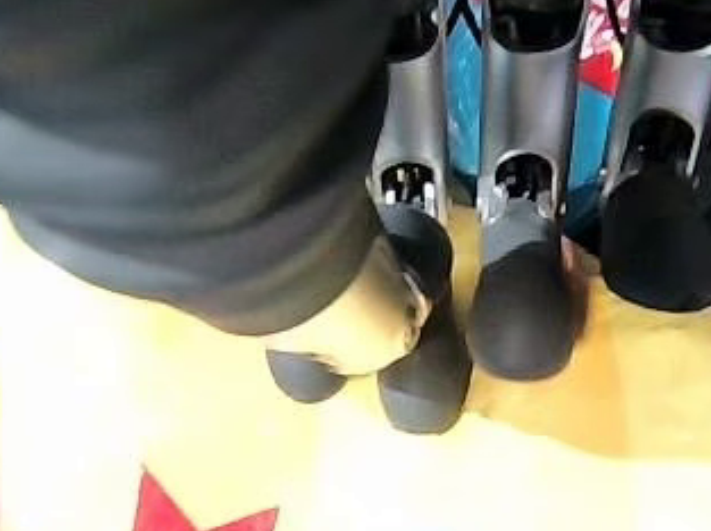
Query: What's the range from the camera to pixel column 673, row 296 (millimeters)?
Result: 105 millimeters.
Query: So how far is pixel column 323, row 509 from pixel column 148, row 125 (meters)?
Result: 0.085 meters.
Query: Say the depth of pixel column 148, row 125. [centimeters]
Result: 5.5 centimeters.
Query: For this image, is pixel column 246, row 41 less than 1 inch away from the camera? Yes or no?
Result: No.
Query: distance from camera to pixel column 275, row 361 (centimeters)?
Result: 11.4 centimeters.
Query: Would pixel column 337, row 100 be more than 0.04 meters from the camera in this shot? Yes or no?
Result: Yes.
